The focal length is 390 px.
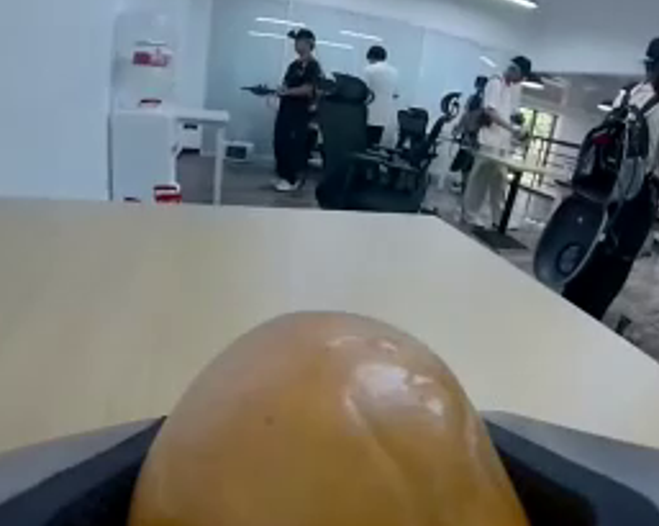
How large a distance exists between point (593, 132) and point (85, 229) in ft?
6.025

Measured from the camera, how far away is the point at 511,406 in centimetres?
30.7

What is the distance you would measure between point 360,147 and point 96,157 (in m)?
1.407

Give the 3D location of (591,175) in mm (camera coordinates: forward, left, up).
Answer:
(1473, -1126, 355)

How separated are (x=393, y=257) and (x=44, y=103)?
1.027 meters

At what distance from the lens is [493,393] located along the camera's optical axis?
32.1cm

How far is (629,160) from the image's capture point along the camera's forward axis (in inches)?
49.66

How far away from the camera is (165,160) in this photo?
5.435ft

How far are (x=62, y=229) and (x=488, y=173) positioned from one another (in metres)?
3.365

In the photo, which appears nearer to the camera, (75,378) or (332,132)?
(75,378)

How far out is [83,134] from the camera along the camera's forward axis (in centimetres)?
122.2

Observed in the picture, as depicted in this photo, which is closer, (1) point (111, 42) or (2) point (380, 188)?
(1) point (111, 42)

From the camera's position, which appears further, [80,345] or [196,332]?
[196,332]

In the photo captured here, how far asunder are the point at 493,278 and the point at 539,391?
0.850ft

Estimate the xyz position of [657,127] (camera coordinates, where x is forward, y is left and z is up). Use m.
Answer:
(1.212, -1.290, 0.502)

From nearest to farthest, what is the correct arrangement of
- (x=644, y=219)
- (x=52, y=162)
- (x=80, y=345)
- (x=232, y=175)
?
(x=80, y=345), (x=52, y=162), (x=644, y=219), (x=232, y=175)

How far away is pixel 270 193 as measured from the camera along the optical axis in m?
3.574

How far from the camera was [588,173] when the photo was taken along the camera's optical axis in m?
1.483

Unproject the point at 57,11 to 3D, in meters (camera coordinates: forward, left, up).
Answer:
(0.816, 0.767, 0.704)

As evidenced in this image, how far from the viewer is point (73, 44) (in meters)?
0.976

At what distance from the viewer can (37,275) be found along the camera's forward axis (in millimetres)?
381

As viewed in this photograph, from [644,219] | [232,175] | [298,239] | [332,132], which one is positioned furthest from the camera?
[232,175]

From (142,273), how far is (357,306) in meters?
0.257
